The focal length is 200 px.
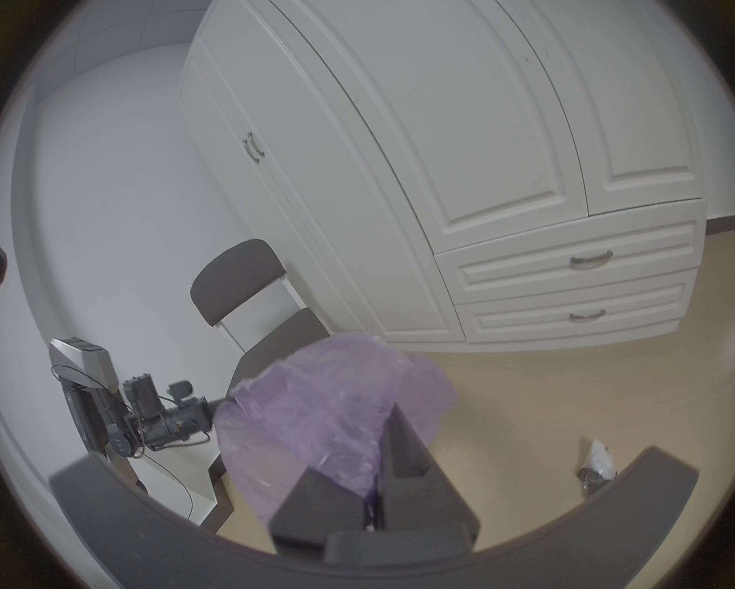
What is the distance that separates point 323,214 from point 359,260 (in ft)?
0.652

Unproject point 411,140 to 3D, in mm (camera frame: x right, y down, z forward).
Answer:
(98, -345, 381)

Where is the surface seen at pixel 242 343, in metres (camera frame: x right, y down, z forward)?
(-0.704, 0.272, 1.014)

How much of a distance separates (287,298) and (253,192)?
0.684 metres

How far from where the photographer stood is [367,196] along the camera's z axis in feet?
1.733

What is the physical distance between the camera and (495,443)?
42.3cm

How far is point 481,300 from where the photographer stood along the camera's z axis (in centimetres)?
55.2

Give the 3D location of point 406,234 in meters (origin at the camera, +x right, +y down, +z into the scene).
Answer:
(0.110, -0.168, 0.545)

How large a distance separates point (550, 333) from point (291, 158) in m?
0.980

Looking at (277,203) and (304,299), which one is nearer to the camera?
(277,203)

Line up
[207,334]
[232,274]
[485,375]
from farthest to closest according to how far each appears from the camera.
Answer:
[207,334]
[232,274]
[485,375]

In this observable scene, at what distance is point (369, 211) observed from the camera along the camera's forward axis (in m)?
0.555

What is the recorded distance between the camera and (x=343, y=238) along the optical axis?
664 millimetres

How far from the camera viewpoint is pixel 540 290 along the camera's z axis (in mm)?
434

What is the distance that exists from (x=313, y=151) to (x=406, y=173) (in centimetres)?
28.5

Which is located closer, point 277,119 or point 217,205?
point 277,119

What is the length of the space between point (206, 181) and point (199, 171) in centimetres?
8.9

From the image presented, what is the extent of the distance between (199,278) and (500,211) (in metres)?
1.000

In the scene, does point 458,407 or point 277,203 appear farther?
point 277,203

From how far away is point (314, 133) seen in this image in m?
0.463

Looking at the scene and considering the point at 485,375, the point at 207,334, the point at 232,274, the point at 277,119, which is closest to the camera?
the point at 277,119

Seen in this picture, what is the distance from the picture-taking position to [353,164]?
48.2 centimetres

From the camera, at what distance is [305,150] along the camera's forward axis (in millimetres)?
510
